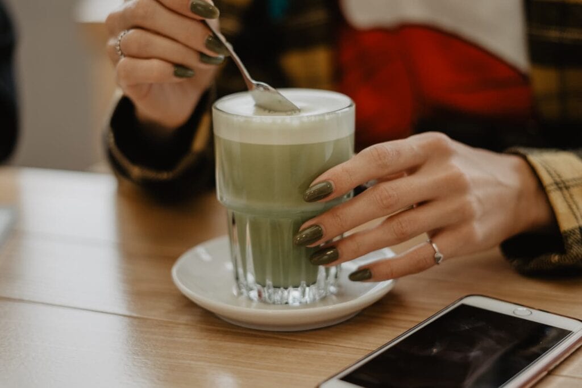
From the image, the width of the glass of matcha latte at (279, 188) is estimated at 8.0 cm.
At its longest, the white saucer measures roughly 13.0 cm.
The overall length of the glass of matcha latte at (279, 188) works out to 12.9 cm.
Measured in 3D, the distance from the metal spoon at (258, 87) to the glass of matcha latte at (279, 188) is 7.0 cm.
